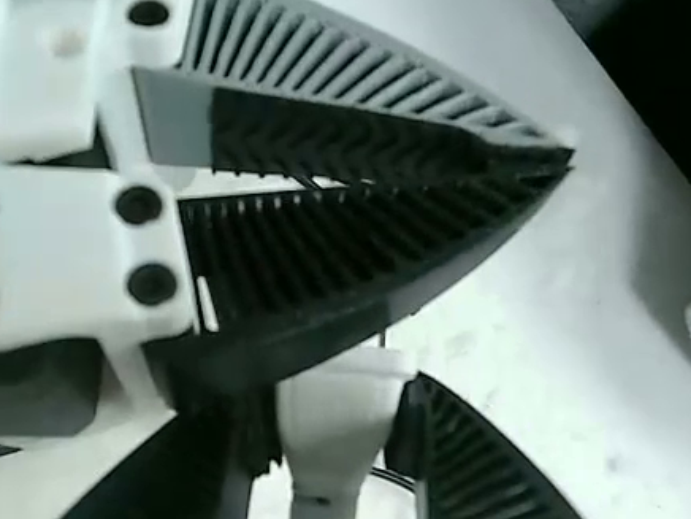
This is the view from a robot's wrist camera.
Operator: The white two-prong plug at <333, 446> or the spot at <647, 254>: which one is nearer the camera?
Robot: the white two-prong plug at <333, 446>
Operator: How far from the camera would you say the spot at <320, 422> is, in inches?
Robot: 4.9 inches
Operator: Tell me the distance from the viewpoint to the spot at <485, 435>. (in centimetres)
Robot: 11.2 centimetres
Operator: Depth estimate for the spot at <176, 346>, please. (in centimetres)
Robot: 9.6 centimetres
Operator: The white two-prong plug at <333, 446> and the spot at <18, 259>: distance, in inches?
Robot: 2.5 inches
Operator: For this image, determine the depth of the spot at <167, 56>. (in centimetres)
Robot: 11.6 centimetres
